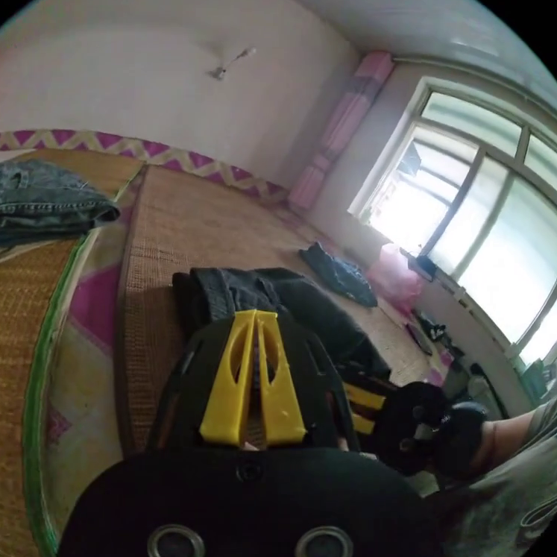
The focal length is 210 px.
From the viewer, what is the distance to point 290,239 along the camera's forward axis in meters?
1.085

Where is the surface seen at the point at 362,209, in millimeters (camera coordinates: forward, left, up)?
(1719, -723, 605)

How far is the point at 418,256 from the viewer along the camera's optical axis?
1389 millimetres

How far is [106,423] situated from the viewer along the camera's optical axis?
13.8 centimetres

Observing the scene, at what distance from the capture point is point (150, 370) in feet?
0.689

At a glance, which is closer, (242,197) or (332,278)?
(332,278)

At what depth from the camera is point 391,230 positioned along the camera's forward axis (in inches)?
65.83

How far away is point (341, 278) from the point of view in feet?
2.624

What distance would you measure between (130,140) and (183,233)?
155.6cm

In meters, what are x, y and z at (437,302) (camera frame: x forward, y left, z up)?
(1.215, -1.085, -0.121)

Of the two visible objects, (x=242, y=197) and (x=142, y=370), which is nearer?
(x=142, y=370)

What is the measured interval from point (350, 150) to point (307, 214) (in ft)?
2.522

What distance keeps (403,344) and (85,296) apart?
0.921m

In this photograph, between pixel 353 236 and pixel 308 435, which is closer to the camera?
pixel 308 435

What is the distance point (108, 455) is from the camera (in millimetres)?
113

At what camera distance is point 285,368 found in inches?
3.16

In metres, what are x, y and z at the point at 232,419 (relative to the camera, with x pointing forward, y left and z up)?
(0.058, 0.015, -0.046)

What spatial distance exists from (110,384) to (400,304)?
1284mm

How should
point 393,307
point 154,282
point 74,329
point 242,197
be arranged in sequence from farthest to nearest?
point 242,197, point 393,307, point 154,282, point 74,329

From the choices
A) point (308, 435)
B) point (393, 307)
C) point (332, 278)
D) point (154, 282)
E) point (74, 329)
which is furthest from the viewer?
point (393, 307)

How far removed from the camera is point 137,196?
676mm

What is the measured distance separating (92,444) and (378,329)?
2.533ft

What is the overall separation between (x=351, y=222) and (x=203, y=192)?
120.9 centimetres
